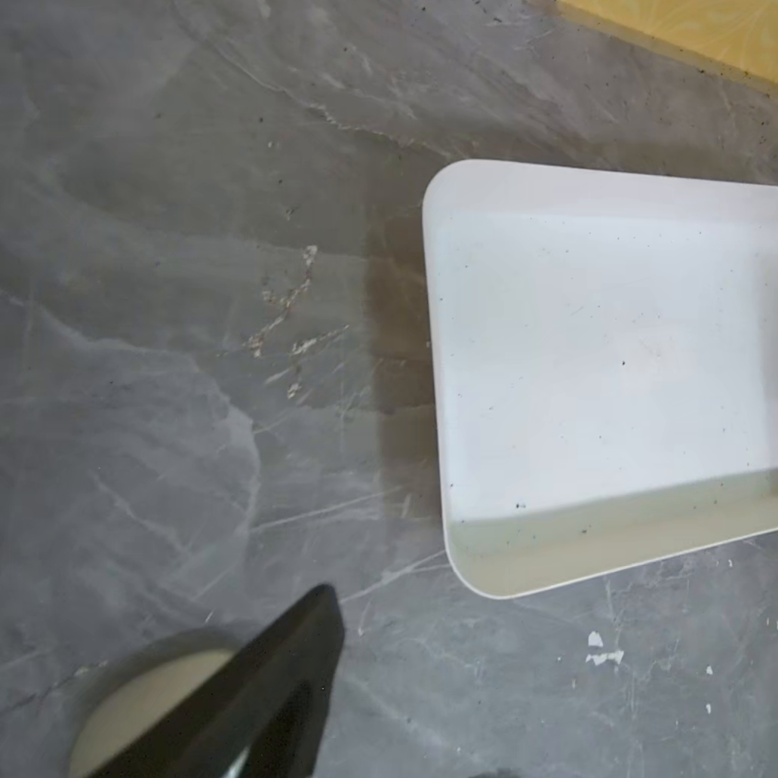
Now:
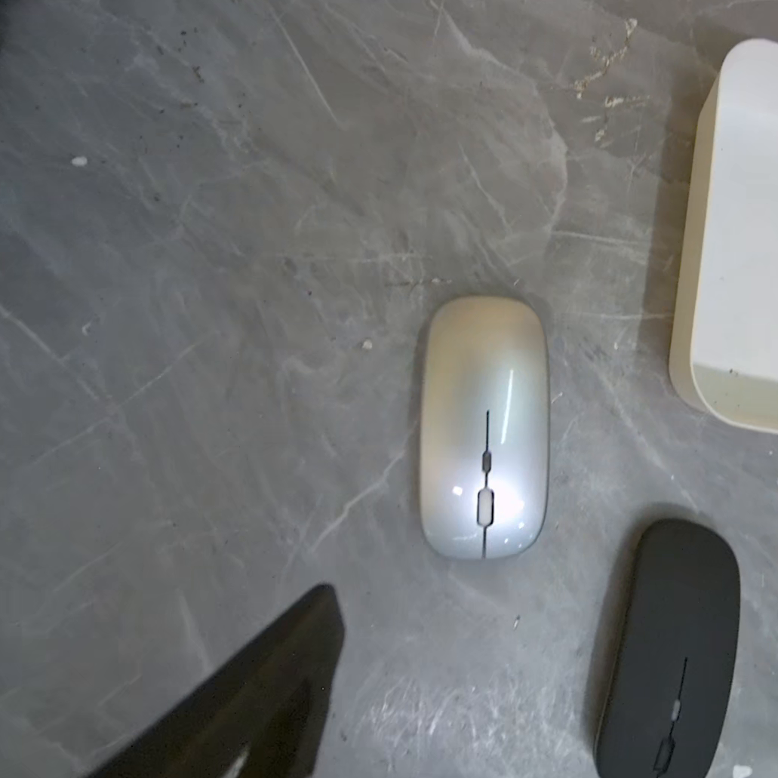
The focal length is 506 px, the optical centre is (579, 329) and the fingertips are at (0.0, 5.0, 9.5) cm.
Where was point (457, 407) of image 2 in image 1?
out of view
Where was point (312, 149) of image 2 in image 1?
out of view
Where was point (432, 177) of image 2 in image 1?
[52, 532]
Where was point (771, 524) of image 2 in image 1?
[575, 735]
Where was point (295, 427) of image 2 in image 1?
out of view
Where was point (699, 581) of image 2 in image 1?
out of view
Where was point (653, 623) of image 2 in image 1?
out of view
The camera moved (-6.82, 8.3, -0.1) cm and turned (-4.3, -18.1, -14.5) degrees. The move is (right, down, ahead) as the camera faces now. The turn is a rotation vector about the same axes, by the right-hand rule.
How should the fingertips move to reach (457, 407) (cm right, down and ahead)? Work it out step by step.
Match in image 1: out of view, so can't triangulate
Depth by eye ≈ 21.9 cm
Right of the camera ≈ -5.3 cm
Down from the camera ≈ 3.1 cm
From the fingertips = (right, down, depth) - fingertips = (-5.3, 3.1, 21.9) - (0.0, 5.0, 9.5) = (-5.3, -1.9, 12.4) cm
Between the fingers? no
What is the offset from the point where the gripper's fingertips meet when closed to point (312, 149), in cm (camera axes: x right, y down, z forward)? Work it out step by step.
Match in image 1: out of view, so can't triangulate
Depth by eye ≈ 24.0 cm
Right of the camera ≈ -12.7 cm
Down from the camera ≈ -8.0 cm
From the fingertips = (right, down, depth) - fingertips = (-12.7, -8.0, 24.0) - (0.0, 5.0, 9.5) = (-12.7, -13.0, 14.5) cm
Between the fingers? no
